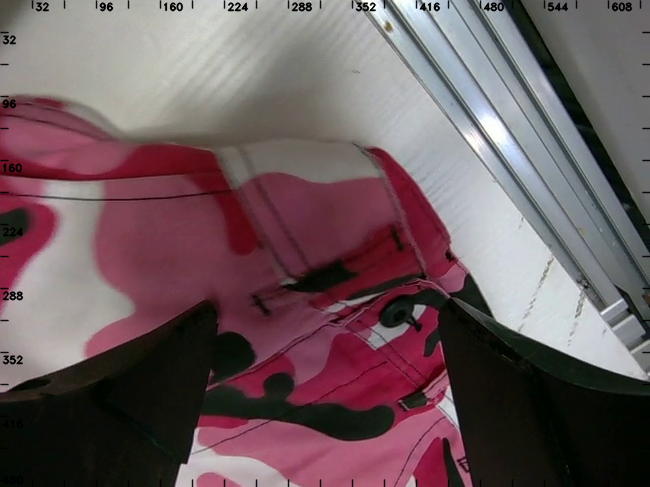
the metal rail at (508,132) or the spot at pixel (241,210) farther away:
the metal rail at (508,132)
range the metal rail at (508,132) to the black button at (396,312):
10.6 cm
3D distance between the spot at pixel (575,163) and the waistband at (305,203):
16.6 cm
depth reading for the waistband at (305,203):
15.4 cm
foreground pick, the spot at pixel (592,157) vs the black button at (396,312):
the black button at (396,312)
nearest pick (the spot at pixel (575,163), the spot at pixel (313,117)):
the spot at pixel (313,117)
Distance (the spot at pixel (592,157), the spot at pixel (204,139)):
21.1 cm
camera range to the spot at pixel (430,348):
20.8 cm
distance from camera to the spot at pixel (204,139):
16.2 cm
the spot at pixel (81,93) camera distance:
15.1 cm
